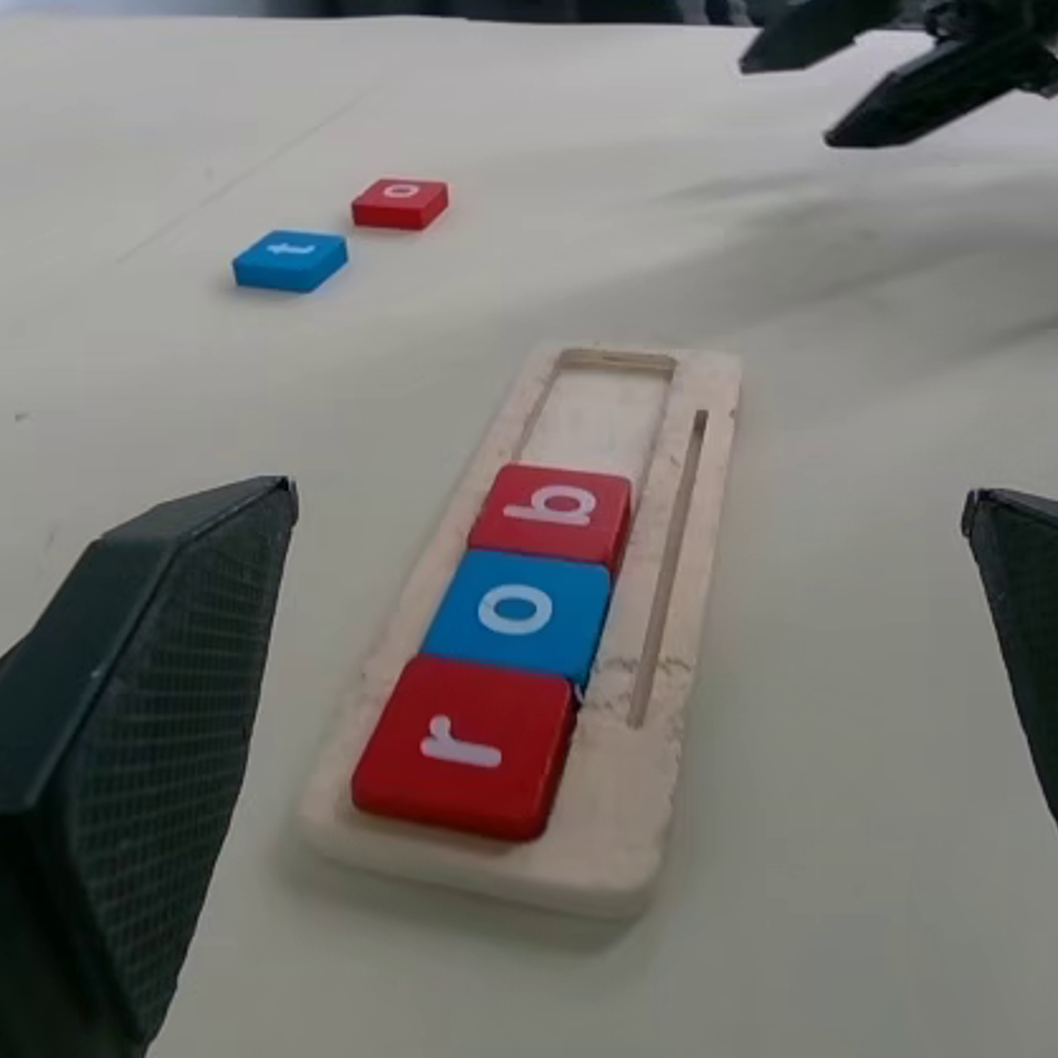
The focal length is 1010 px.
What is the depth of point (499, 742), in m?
0.172
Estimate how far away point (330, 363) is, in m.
0.316
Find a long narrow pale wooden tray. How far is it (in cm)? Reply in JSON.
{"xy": [644, 413], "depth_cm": 27.8}
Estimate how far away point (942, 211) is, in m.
0.410
